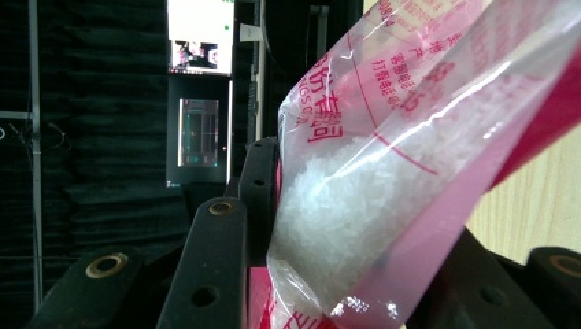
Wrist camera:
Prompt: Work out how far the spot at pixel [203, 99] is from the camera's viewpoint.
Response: Its depth is about 1.693 metres.

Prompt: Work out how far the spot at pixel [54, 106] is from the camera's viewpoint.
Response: Its depth is about 1.831 metres.

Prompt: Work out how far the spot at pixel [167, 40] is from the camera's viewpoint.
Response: Its depth is about 1.673 metres.

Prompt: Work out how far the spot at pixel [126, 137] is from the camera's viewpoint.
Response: Its depth is about 1.874 metres.

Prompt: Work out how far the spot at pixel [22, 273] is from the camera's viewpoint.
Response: Its depth is about 1.889 metres.

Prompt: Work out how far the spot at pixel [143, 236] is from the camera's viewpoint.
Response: Its depth is about 1.932 metres.

